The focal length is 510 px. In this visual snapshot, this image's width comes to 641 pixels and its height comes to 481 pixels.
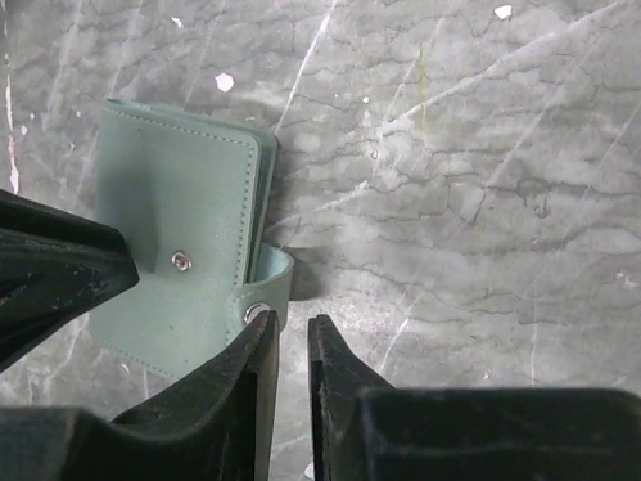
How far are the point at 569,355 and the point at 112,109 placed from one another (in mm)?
184

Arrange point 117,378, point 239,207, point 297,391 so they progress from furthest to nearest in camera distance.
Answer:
1. point 117,378
2. point 297,391
3. point 239,207

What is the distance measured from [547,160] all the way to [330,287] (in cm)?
8.5

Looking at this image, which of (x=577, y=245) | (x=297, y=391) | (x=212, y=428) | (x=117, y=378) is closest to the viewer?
(x=212, y=428)

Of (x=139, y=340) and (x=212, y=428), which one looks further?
(x=139, y=340)

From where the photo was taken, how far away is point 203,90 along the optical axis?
7.63 inches

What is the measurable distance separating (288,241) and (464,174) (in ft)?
0.224

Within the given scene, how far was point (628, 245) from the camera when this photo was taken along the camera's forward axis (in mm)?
149

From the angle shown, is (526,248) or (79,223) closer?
(526,248)

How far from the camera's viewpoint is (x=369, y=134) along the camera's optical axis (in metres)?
0.173

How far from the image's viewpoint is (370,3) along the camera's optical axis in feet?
0.541

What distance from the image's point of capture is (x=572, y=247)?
0.155m

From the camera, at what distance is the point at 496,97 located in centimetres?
15.6

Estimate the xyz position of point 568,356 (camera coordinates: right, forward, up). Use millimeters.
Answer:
(80, 161, -37)

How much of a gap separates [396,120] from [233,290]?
3.24 inches

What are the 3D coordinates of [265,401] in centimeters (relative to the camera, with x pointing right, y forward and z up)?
(-1.3, 11.7, -3.8)

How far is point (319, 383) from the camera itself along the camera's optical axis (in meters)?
0.090

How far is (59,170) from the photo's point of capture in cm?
23.0

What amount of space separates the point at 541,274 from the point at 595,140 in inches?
1.68

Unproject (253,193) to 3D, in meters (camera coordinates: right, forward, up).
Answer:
(-0.023, 0.174, 0.016)

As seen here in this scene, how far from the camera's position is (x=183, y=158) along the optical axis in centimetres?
18.0

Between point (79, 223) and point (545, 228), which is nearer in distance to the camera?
point (545, 228)

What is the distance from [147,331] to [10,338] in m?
0.051
